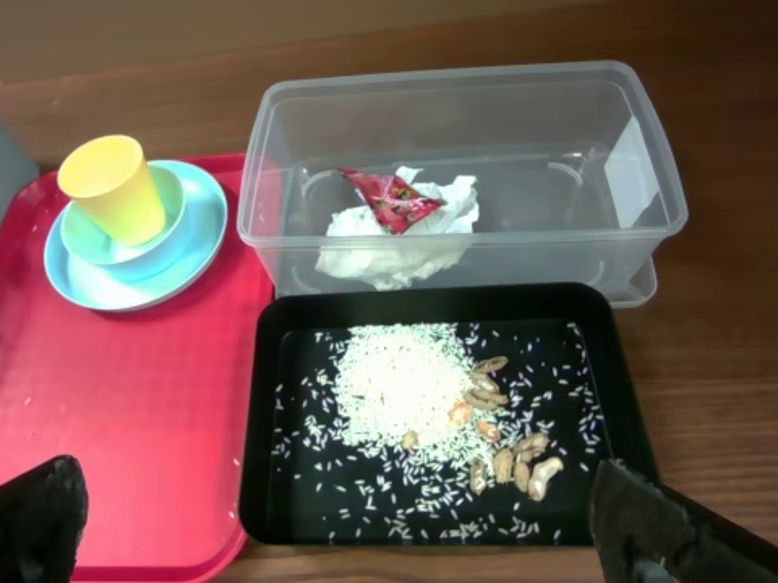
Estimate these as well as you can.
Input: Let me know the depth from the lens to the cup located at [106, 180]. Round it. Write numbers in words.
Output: Forty-six centimetres
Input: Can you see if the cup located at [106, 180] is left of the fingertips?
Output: Yep
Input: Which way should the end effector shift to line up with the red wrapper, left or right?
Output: Right
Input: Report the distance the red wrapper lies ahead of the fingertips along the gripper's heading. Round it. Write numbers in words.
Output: Thirty-seven centimetres
